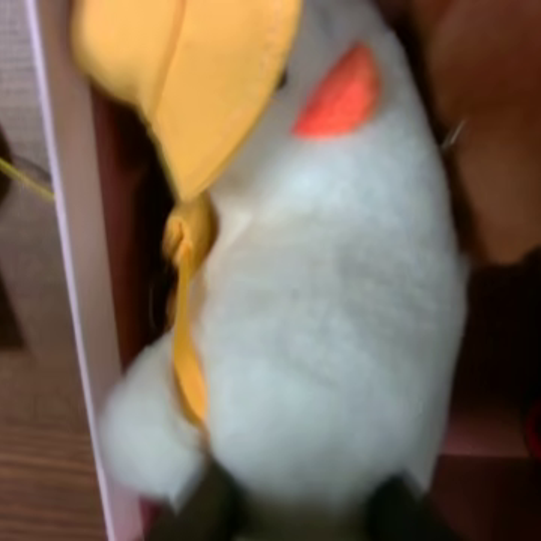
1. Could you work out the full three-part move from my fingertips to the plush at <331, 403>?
About 0.5 cm to the right, 2.0 cm up and 1.1 cm back.
